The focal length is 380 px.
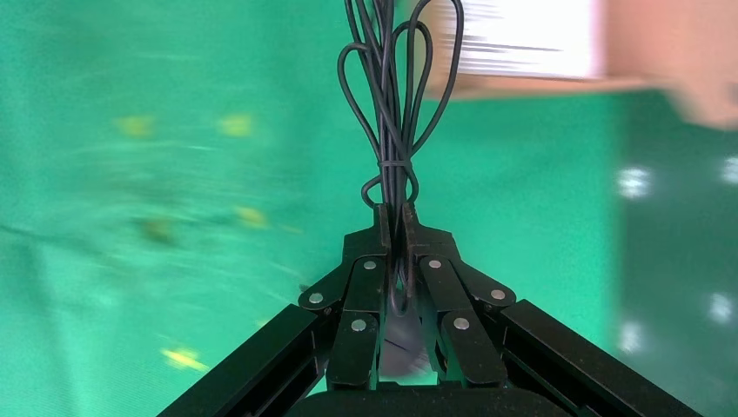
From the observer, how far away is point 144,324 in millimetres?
233

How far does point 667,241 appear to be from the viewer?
0.380m

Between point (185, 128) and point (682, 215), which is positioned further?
point (682, 215)

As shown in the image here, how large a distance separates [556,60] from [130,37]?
30.4 centimetres

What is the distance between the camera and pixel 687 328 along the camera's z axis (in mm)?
412

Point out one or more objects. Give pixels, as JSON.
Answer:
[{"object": "mouse cord", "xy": [396, 103]}]

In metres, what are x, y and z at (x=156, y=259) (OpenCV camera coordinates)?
(-0.131, 0.028, 0.230)

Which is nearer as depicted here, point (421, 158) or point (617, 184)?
point (421, 158)

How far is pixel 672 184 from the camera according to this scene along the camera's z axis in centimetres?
37.1

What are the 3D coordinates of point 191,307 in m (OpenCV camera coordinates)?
(-0.115, 0.060, 0.241)

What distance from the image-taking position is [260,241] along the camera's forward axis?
0.822ft

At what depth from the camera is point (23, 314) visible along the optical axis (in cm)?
21.1

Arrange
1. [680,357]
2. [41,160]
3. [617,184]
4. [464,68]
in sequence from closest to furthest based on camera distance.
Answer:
1. [41,160]
2. [464,68]
3. [617,184]
4. [680,357]

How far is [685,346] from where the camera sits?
41.8 centimetres

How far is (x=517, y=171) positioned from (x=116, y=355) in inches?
12.31

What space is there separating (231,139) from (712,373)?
0.581 m

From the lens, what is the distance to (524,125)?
12.12 inches

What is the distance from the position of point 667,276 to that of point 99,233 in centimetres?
49.6
